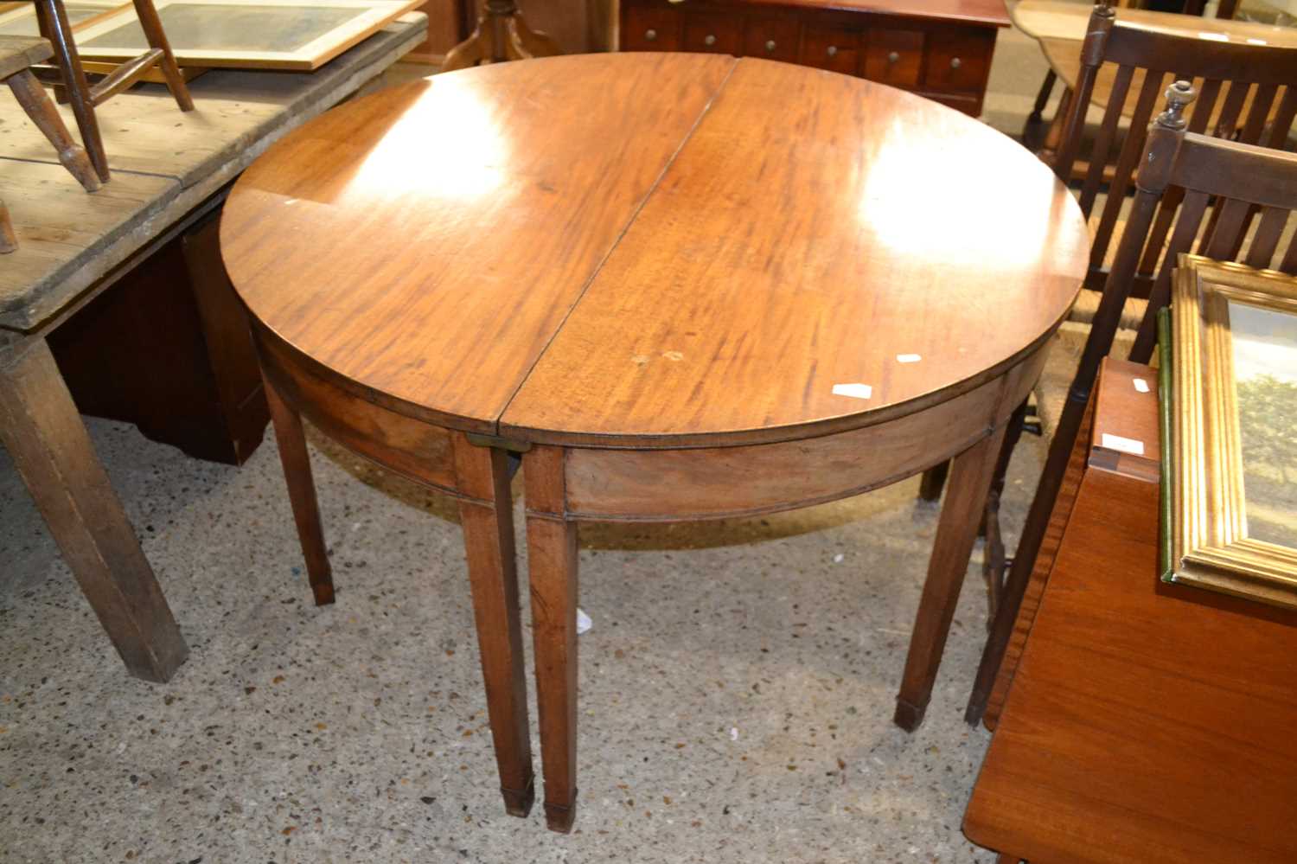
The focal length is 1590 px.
Can you tell how far the table apron at (783, 464) is from the camera?
=> 207 cm
If you stretched a string from the tapered table leg at (495, 614) straight to the table apron at (783, 464), how long would it be?
=> 50 cm
From this vantage point, how far off is the tapered table leg at (495, 614)?
=> 228 cm
How far away from the viewer does pixel (1025, 323) sit?
=> 218 cm
